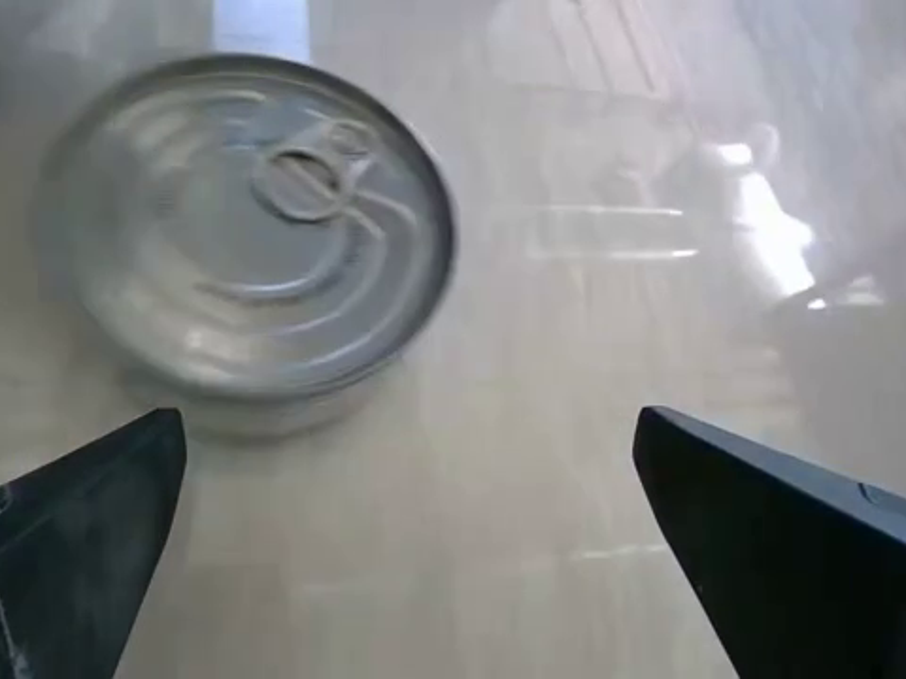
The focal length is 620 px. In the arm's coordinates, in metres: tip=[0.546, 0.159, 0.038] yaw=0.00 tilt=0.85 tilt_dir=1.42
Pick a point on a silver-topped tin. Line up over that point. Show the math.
Silver-topped tin: at (246, 238)
Where the gripper would land: (385, 493)
Gap right in the image ≈ -0.036 m
Gap up in the image ≈ 0.048 m
Image right, in the arm's axes = (cos(yaw), sin(yaw)) = (cos(0.00), sin(0.00)) = (1.000, 0.000)
Image up, in the arm's axes = (-sin(yaw), cos(yaw)) = (0.000, 1.000)
Move = gap right * image right + gap up * image up = -0.036 * (1.000, 0.000) + 0.048 * (0.000, 1.000) = (-0.036, 0.048) m
Target = tip + move = (0.546, 0.159) + (-0.036, 0.048) = (0.510, 0.207) m
Length of the move = sqrt((-0.036)^2 + 0.048^2) = 0.060 m
Lined up to begin with (within 0.02 m)? 0.060 >= 0.02, so no
